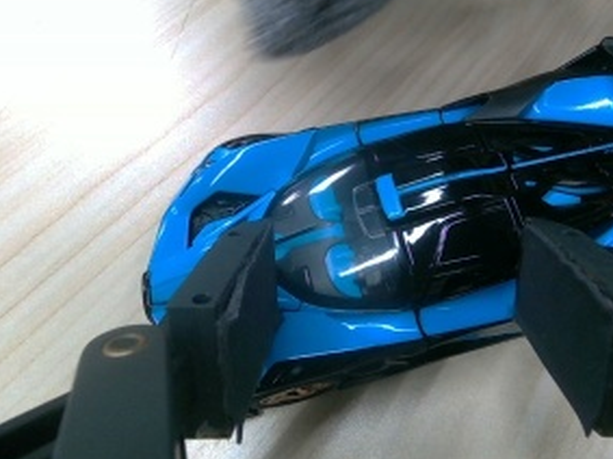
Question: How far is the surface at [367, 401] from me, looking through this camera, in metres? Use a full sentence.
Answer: The surface at [367, 401] sits 0.116m from the camera.

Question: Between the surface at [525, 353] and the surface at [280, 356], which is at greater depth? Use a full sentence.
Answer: In terms of distance to the camera, between the surface at [525, 353] and the surface at [280, 356] the larger belongs to the surface at [525, 353].

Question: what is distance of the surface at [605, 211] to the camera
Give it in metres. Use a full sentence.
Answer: In this image, the depth of the surface at [605, 211] is roughly 0.102m.

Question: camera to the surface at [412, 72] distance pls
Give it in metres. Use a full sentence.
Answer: The picture puts the surface at [412, 72] at a depth of 0.166m.

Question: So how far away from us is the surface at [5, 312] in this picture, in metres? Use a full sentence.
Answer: The distance between the lens and the surface at [5, 312] is 0.136m.

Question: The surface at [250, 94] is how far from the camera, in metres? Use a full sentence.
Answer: The z-distance from the camera to the surface at [250, 94] is 0.167m.

